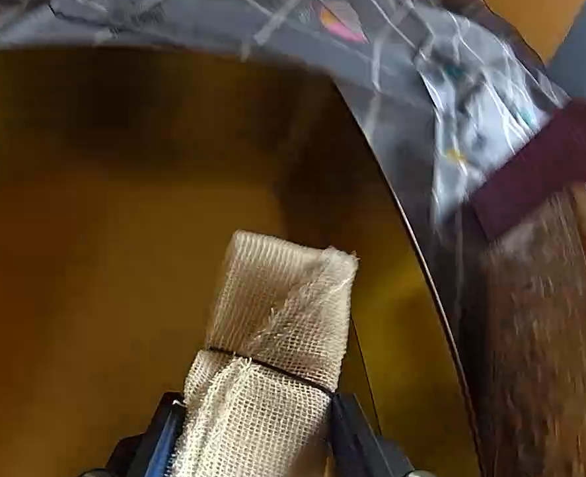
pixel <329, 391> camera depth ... 4.4in
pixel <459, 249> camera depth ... 9.9in
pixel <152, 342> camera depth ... 5.8in
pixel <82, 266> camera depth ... 6.0in
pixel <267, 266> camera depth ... 4.9in
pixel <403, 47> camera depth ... 17.0in
